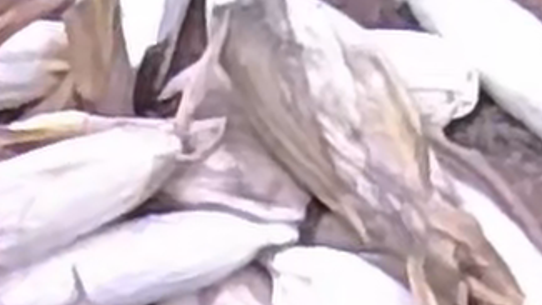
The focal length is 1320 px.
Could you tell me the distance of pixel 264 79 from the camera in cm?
73.1

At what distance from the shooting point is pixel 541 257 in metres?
0.760

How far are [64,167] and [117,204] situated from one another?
0.116 ft

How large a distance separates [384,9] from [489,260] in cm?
23.1

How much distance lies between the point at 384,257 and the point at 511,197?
91 mm

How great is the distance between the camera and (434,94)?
2.560ft

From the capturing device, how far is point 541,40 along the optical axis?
0.812m

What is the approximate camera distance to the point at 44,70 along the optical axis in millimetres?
843

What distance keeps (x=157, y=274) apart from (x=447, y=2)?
0.837 feet

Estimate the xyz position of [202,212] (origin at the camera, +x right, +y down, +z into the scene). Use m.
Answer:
(-0.039, 0.034, 0.745)

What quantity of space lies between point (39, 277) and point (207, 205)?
0.334 feet

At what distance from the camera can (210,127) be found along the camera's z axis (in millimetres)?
744

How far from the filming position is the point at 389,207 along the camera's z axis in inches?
27.81

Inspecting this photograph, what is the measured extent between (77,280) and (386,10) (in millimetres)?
288

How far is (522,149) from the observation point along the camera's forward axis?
817 millimetres

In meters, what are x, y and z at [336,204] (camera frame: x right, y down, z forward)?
(0.035, 0.028, 0.721)

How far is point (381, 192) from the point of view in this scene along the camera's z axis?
70.8 cm

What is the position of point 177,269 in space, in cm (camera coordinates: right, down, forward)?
(-5.2, 6.5, 74.1)
